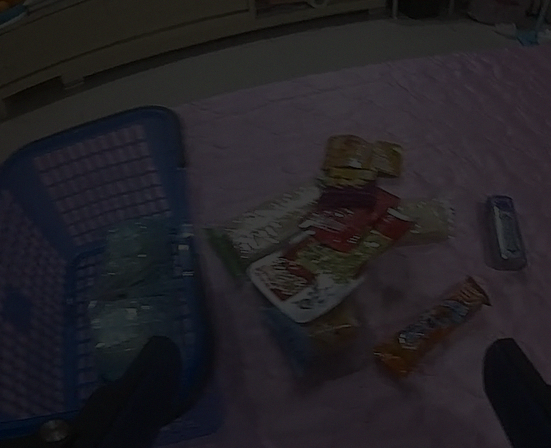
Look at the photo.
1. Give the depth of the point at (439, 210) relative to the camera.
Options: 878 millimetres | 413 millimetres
413 millimetres
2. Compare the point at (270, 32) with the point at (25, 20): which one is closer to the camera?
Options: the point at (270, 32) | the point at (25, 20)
the point at (25, 20)
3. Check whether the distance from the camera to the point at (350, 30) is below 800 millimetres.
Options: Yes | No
No
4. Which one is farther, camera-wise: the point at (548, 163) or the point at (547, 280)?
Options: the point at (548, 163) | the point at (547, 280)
the point at (548, 163)
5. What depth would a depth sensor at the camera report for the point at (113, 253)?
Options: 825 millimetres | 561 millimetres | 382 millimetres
382 millimetres
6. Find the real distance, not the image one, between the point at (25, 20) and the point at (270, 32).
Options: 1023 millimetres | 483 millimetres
1023 millimetres
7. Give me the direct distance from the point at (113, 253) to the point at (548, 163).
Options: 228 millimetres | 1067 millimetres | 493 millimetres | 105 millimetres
493 millimetres
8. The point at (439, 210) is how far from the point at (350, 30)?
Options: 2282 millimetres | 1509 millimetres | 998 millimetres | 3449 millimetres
1509 millimetres
